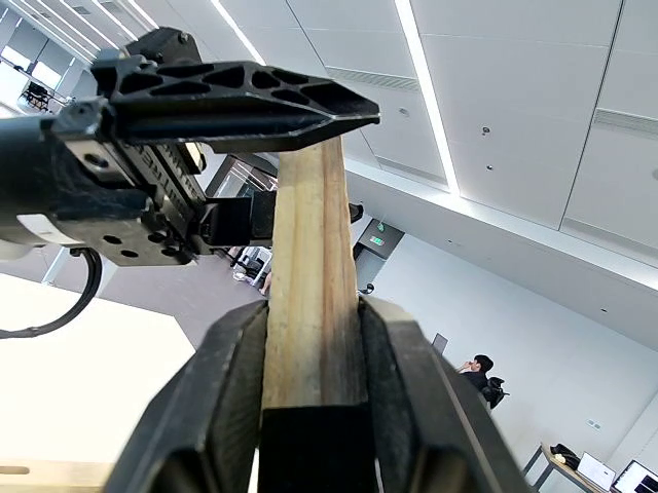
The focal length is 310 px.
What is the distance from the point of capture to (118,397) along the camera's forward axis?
47.5cm

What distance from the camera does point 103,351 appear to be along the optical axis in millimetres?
544

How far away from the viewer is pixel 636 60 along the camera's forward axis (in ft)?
4.709

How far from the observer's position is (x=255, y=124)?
9.9cm

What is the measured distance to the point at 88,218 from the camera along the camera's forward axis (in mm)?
136

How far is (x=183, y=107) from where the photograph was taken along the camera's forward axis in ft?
0.329

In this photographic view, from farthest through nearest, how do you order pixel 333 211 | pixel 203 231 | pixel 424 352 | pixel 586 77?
1. pixel 586 77
2. pixel 203 231
3. pixel 333 211
4. pixel 424 352

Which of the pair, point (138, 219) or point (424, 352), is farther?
point (138, 219)

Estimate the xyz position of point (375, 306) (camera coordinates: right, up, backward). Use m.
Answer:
(0.014, -0.009, -0.081)

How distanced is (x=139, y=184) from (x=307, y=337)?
10.3 centimetres

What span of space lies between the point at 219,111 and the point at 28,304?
2.134 ft

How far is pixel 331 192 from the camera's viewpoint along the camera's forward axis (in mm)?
105

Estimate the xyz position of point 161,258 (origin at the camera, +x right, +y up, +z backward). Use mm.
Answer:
(-82, 8, -158)

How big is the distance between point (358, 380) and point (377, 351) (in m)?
0.012

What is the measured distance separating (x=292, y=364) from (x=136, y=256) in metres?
0.121

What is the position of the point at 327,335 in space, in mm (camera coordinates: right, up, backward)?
(1, -17, -86)

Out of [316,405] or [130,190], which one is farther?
[130,190]

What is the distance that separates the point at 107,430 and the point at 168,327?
341 millimetres

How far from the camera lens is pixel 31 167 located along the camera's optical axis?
0.136 m

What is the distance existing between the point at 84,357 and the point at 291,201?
571 mm

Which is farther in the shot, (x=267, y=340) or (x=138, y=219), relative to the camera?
(x=138, y=219)

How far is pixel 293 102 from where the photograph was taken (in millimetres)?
98

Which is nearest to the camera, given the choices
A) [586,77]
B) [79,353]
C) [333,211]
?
[333,211]
